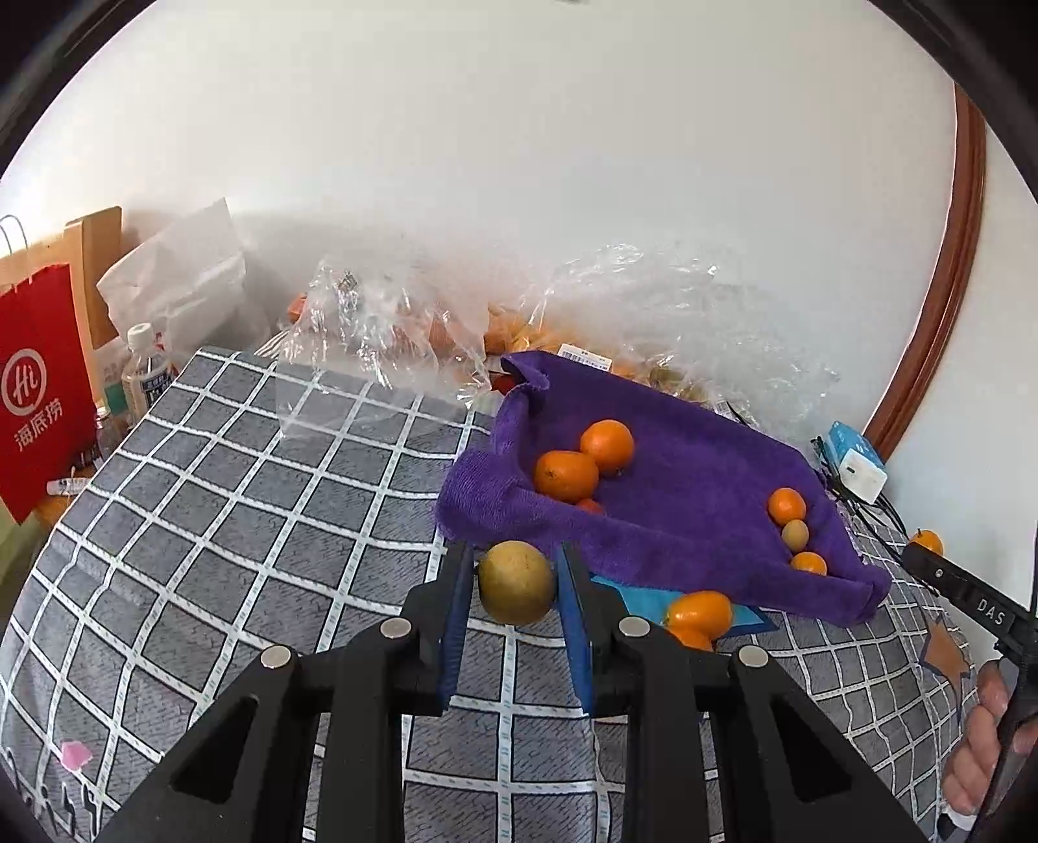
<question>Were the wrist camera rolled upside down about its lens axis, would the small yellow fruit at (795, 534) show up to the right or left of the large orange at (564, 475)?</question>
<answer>left</answer>
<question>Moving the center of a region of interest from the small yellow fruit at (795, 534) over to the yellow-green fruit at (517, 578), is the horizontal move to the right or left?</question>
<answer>left</answer>
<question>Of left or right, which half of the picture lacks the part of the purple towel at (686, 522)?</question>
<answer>left</answer>
